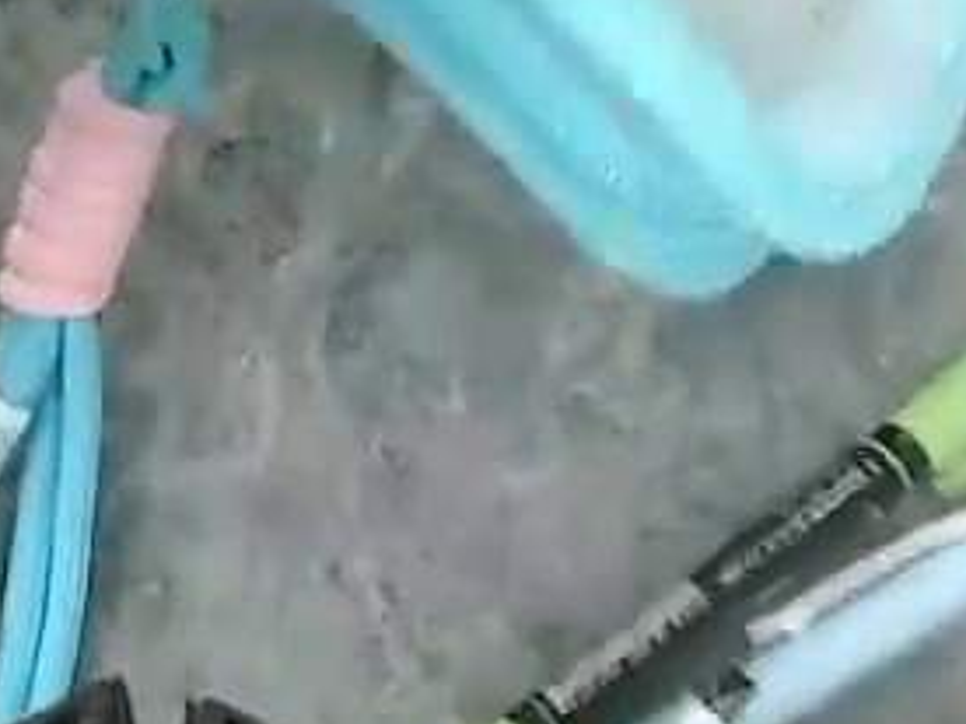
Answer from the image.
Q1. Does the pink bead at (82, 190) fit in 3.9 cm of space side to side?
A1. Yes.

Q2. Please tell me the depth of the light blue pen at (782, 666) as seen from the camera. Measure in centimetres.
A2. 23.7 cm.

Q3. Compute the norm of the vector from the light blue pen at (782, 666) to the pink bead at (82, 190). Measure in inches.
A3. 4.9 in.

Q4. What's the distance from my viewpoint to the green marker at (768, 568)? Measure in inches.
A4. 9.3 in.

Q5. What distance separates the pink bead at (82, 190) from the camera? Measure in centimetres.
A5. 21.5 cm.

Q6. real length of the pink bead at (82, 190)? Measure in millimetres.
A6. 31 mm.

